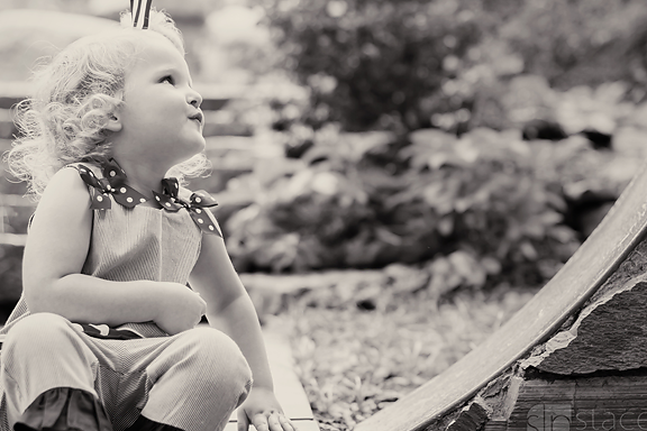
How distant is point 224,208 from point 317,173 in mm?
583

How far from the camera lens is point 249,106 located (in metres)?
6.31

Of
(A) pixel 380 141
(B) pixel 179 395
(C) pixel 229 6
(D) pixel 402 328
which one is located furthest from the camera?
(C) pixel 229 6

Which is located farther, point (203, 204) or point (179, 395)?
point (203, 204)

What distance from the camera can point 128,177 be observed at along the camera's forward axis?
74.6 inches

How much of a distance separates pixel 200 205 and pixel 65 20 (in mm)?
7407

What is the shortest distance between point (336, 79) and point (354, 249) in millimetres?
1141

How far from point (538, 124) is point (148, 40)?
4.39 m

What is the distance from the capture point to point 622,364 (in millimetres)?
1906

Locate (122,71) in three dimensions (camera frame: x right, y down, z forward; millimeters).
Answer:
(-415, -300, 1871)

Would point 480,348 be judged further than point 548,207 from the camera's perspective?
No

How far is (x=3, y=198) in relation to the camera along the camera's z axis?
16.0ft

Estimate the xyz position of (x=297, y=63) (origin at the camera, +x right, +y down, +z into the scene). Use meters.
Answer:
(-0.16, -0.95, 5.56)

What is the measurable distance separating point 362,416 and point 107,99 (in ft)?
4.69

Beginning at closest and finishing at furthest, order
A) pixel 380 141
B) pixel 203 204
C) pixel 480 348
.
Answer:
pixel 203 204, pixel 480 348, pixel 380 141

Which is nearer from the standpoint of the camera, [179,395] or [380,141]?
[179,395]

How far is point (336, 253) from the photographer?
5.13m

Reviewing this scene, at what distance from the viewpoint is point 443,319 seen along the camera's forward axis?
4.30m

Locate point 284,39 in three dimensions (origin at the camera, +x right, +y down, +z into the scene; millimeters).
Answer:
(-240, -1099, 5590)

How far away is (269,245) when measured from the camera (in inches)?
196

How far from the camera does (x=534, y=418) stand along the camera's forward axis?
1921 millimetres

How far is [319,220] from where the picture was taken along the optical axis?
5.12 meters

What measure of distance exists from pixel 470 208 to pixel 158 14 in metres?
3.19
